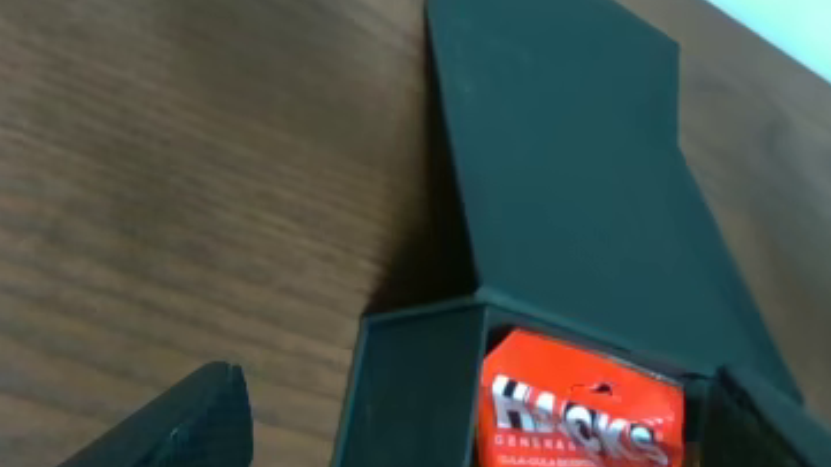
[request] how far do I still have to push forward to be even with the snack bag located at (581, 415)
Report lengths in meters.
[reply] about 0.144 m
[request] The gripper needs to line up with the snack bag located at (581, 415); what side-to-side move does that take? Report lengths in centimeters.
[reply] right 4.3 cm
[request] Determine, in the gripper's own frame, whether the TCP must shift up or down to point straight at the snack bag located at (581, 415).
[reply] down
